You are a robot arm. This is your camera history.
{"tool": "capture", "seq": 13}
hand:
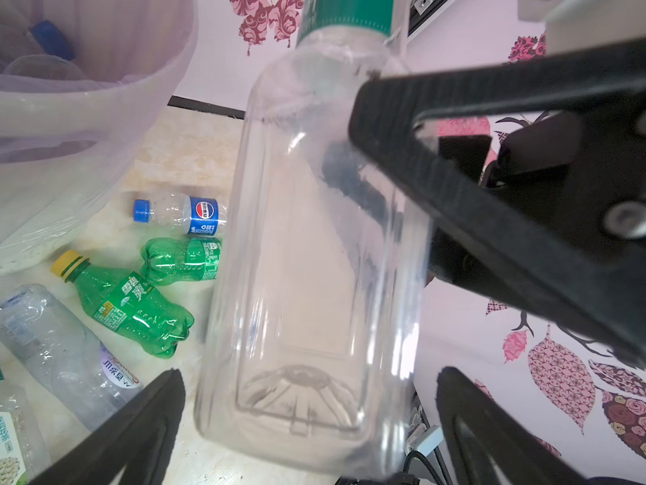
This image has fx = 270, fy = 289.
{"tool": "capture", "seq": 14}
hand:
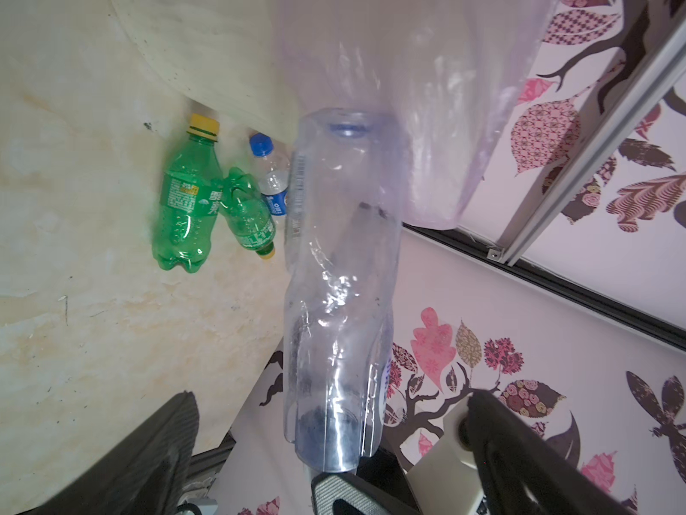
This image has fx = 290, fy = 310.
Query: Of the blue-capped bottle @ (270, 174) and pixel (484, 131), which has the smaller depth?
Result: Pixel (484, 131).
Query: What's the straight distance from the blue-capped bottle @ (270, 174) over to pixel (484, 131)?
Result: Approximately 348mm.
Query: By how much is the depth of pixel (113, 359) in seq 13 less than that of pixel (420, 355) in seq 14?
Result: 471mm.
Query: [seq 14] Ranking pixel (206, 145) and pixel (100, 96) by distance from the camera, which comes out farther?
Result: Pixel (206, 145).
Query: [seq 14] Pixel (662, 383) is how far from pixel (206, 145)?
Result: Approximately 973mm.
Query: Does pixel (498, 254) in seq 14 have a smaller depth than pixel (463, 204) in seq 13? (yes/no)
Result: No.
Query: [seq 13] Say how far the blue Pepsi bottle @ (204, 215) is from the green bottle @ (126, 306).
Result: Approximately 156mm.
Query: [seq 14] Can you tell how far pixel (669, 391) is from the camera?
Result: Approximately 649mm.
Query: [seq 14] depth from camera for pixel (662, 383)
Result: Approximately 655mm.
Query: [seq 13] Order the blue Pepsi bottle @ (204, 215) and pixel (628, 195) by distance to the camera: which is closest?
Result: Pixel (628, 195).
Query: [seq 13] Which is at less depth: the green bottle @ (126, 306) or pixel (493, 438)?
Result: Pixel (493, 438).
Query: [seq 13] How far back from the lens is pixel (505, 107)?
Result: Approximately 63mm.
